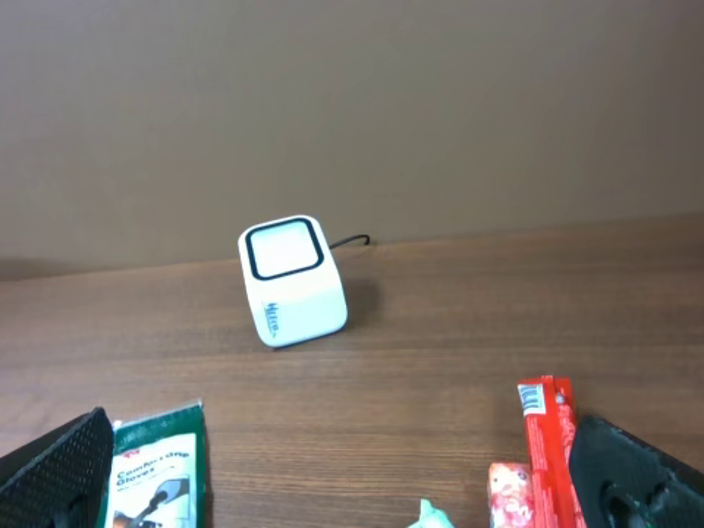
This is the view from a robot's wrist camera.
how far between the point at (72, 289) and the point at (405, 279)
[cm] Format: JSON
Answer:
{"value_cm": 50}
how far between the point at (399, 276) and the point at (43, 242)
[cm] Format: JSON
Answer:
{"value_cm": 57}
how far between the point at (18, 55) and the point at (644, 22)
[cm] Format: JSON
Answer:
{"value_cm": 74}
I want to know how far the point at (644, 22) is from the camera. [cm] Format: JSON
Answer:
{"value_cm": 49}
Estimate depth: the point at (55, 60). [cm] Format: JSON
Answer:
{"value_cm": 59}
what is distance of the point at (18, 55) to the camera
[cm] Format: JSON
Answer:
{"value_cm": 60}
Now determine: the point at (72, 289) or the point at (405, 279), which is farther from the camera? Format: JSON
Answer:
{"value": "point at (72, 289)"}
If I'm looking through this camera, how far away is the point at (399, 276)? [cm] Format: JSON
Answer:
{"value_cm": 55}
